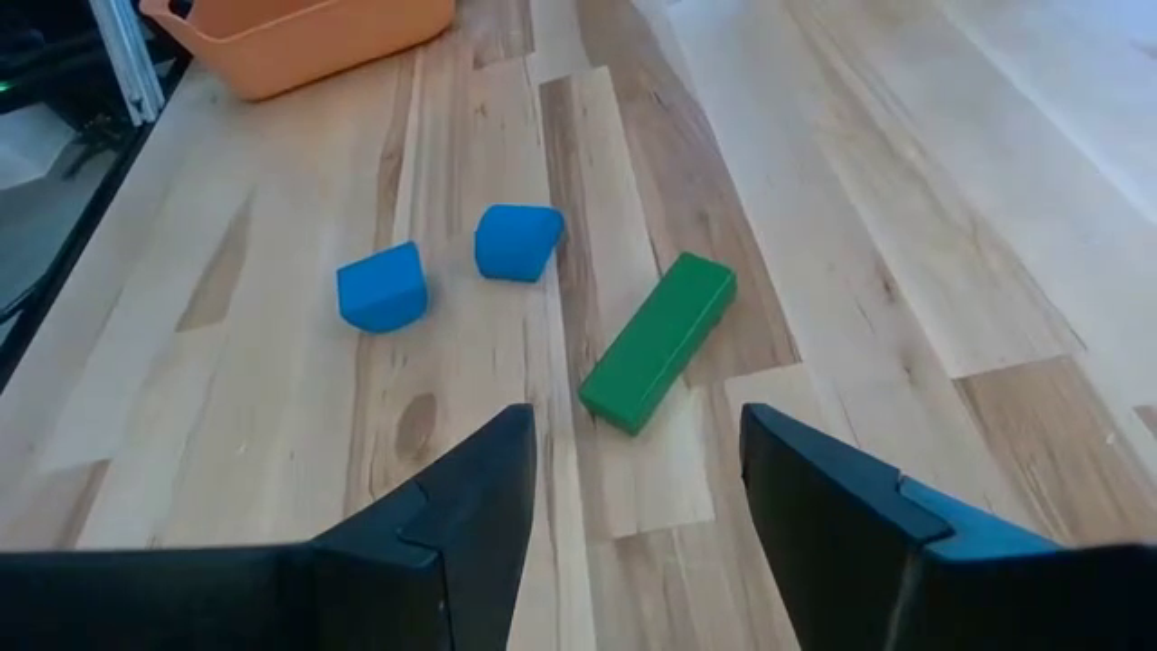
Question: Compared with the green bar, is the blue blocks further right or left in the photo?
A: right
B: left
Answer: B

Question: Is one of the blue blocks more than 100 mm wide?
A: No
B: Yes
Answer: A

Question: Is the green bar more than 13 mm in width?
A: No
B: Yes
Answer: B

